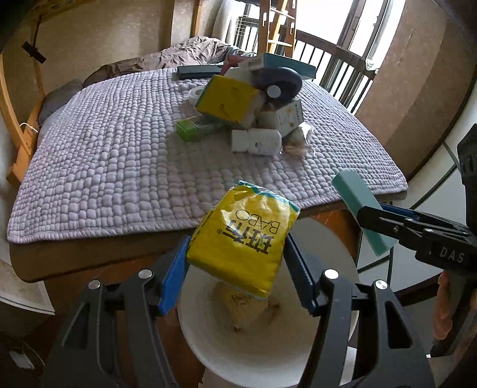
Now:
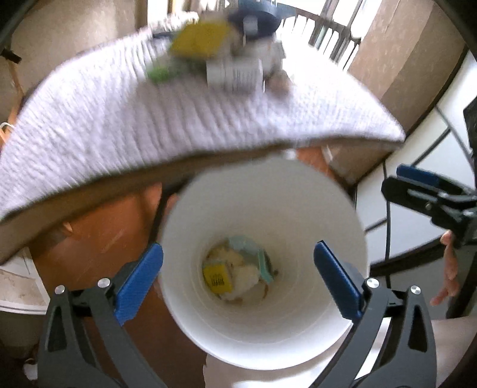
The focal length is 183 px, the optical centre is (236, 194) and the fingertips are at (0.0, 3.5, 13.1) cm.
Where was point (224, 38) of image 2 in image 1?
[249, 104]
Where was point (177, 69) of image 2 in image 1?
[204, 126]
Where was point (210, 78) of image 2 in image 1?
[234, 145]
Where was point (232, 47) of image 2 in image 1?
[256, 111]
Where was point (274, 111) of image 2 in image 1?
[286, 181]
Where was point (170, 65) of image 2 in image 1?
[197, 120]
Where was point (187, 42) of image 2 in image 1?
[215, 104]
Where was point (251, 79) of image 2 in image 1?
[270, 149]
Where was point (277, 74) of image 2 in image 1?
[293, 138]
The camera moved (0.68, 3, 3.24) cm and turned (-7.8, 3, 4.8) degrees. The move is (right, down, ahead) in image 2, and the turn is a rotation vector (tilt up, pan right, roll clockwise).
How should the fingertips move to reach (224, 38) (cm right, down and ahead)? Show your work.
Same point in image 1: (249, 104)
Lens distortion: too large to triangulate
Estimated depth ≈ 13.5 cm
Right of the camera ≈ -1.2 cm
Down from the camera ≈ -15.8 cm
Offset = (right, down, depth) − fingertips = (-1.2, -15.8, 13.5) − (0.0, 3.5, 13.1) = (-1.2, -19.3, 0.4) cm
Would the fingertips close on that exact spot? no
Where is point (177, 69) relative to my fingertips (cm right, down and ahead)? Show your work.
Same point in image 1: (204, 126)
Lens distortion: too large to triangulate
Estimated depth ≈ 15.5 cm
Right of the camera ≈ -6.2 cm
Down from the camera ≈ -13.4 cm
Offset = (right, down, depth) − fingertips = (-6.2, -13.4, 15.5) − (0.0, 3.5, 13.1) = (-6.2, -16.9, 2.4) cm
Would the fingertips close on that exact spot? no
